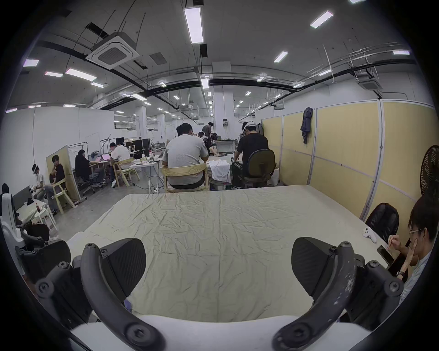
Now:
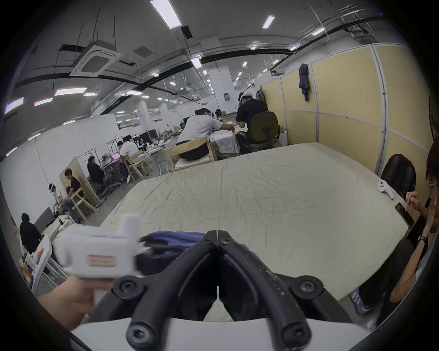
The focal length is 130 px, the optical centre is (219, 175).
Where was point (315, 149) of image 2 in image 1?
[308, 192]
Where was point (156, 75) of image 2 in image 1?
[164, 85]
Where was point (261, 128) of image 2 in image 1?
[259, 163]
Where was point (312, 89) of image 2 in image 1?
[313, 133]
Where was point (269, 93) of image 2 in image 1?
[268, 128]
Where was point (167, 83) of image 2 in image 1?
[171, 96]
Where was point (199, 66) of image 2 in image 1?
[207, 87]
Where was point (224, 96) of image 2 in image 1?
[223, 122]
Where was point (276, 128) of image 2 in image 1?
[272, 165]
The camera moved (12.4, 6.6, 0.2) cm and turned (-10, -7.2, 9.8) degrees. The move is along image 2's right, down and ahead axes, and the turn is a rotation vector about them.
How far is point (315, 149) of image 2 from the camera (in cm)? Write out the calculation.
Same point in image 1: (308, 192)
Lens distortion: too large to triangulate
Estimated depth ≈ 91.3 cm
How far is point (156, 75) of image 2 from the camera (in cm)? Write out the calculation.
Same point in image 1: (164, 85)
Lens distortion: too large to triangulate
Estimated depth ≈ 461.3 cm
